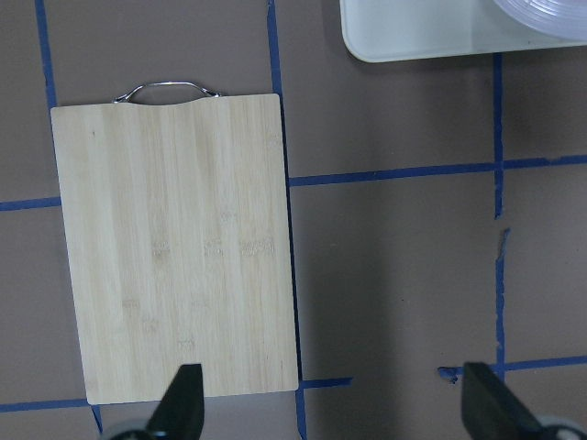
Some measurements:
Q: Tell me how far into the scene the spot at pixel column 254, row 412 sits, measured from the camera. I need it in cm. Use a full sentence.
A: Relative to the camera, the spot at pixel column 254, row 412 sits at a depth of 49.6 cm.
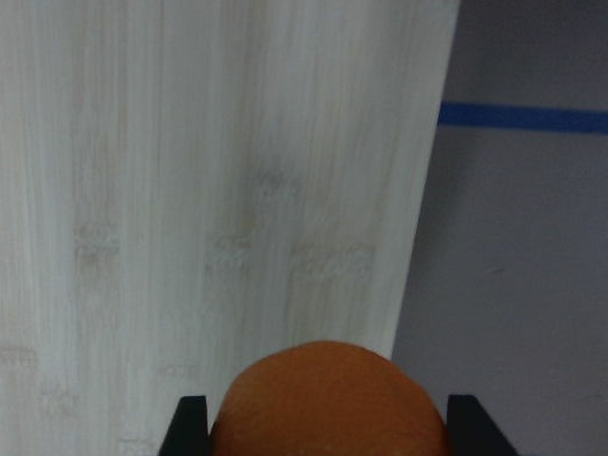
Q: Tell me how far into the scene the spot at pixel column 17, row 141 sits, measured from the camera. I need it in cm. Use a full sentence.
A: Relative to the camera, the spot at pixel column 17, row 141 sits at a depth of 21.4 cm.
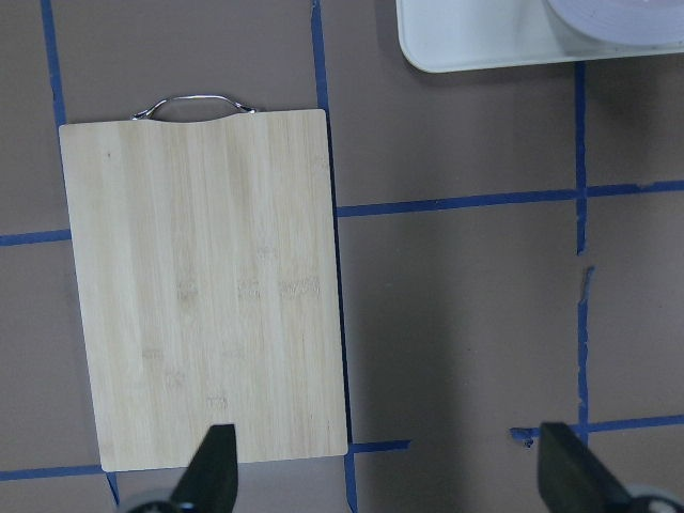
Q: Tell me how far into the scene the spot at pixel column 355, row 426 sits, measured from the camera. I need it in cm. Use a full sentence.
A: Relative to the camera, the spot at pixel column 355, row 426 sits at a depth of 49.0 cm.
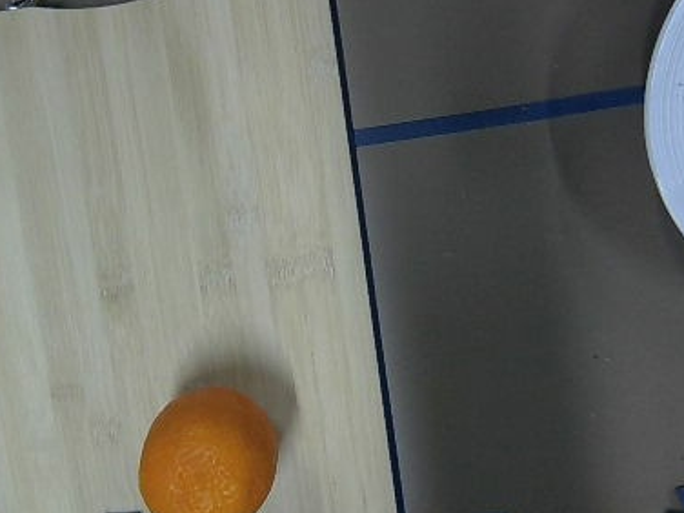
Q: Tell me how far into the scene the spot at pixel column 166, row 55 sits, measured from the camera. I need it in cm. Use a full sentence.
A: Relative to the camera, the spot at pixel column 166, row 55 sits at a depth of 45.1 cm.
